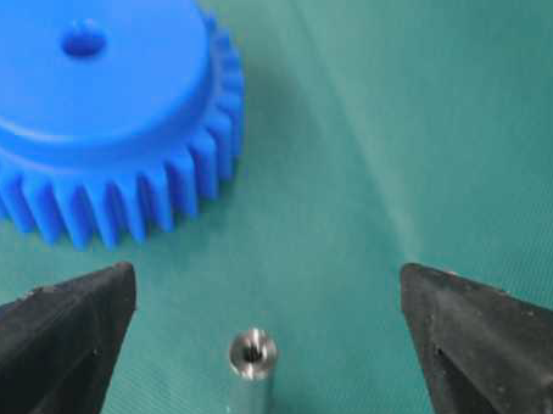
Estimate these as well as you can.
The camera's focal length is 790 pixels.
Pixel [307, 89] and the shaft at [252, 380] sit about 132 mm from each other.
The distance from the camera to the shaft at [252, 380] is 167 mm.
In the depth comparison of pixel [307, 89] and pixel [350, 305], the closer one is pixel [350, 305].
